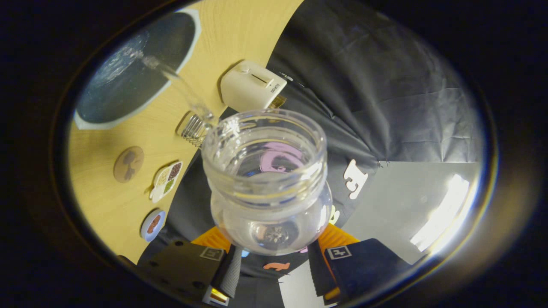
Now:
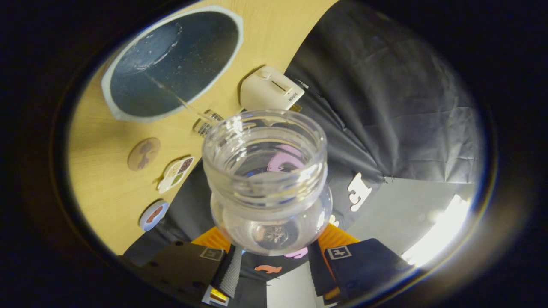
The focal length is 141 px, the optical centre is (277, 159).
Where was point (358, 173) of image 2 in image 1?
[352, 160]
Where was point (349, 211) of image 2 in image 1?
[348, 200]
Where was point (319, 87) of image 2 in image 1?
[302, 77]
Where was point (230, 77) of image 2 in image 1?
[208, 74]
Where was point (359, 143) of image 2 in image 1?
[349, 130]
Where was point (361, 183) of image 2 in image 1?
[356, 170]
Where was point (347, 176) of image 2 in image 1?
[341, 164]
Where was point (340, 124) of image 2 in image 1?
[327, 112]
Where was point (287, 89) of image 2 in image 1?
[268, 81]
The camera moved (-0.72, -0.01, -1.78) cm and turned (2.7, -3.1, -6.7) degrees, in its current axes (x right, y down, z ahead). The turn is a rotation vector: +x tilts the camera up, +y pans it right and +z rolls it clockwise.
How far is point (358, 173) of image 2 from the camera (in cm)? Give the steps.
Match in image 1: (352, 160)
Lens distortion: too large to triangulate
Estimated depth ~ 107.3 cm
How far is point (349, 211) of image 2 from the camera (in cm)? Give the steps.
Match in image 1: (348, 200)
Lens distortion: too large to triangulate
Estimated depth ~ 103.7 cm
